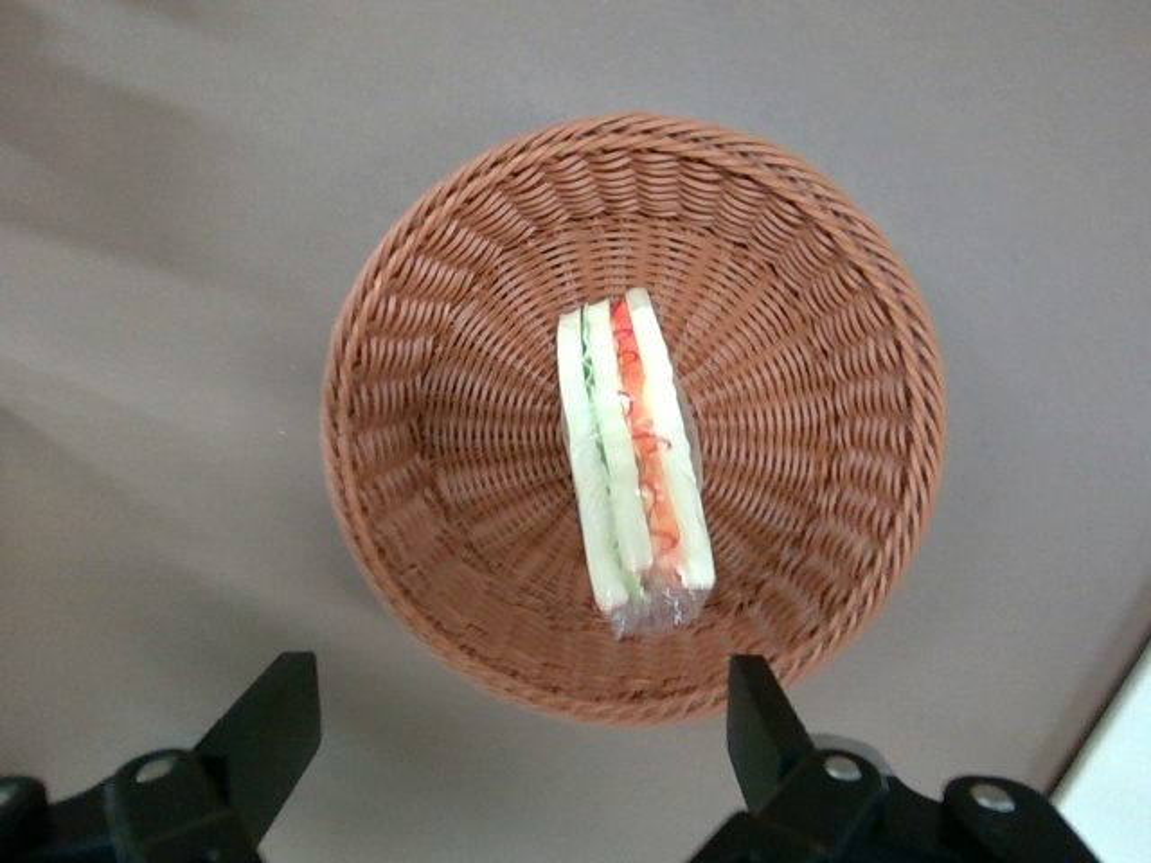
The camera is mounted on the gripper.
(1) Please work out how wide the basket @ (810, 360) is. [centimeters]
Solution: Somewhere near 28.7 centimeters.
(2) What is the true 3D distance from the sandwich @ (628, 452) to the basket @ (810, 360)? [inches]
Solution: Straight line: 5.0 inches.
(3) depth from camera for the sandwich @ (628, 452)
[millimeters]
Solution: It's 286 millimeters away.
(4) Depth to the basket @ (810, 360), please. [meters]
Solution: Around 0.353 meters.
